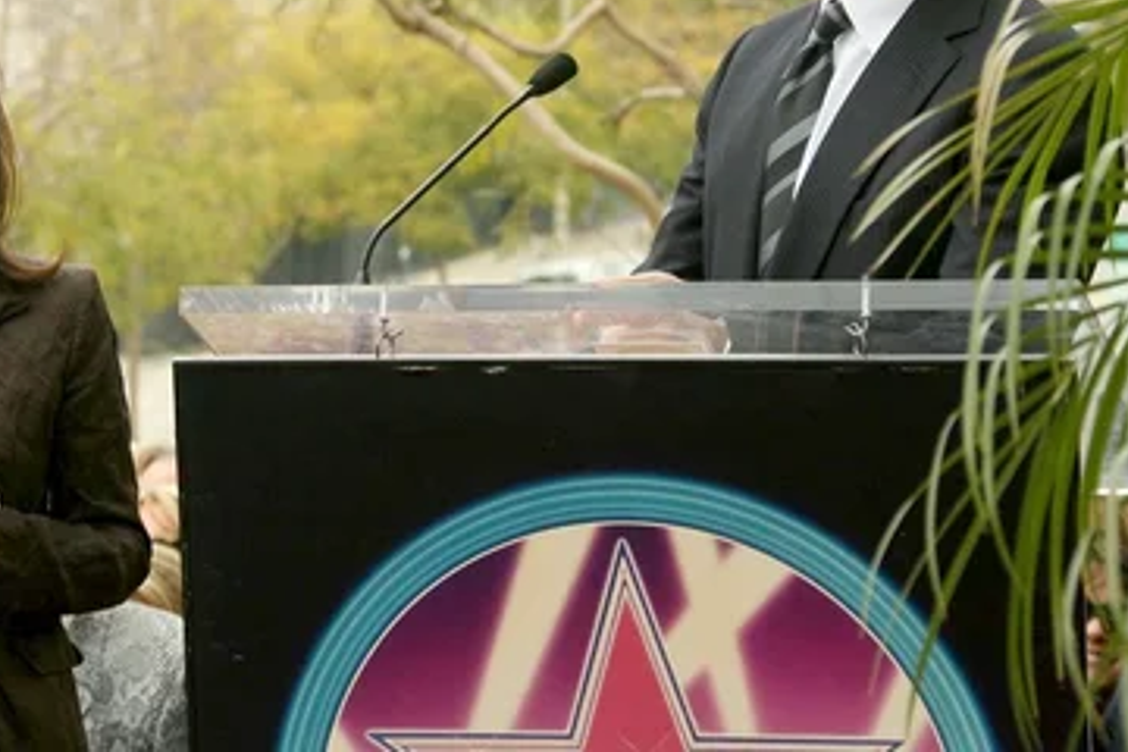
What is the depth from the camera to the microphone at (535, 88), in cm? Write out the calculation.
Edge pixels: (572, 55), (357, 272)
True size parallel to the image plane ≈ 40.3 cm
Size in the image = √((572 − 357)² + (272 − 55)²) = 305 px
Focal length ≈ 3440 px
Depth = focal length × true size / size in the image = 3440 × 40.3 / 305 = 454.5 cm
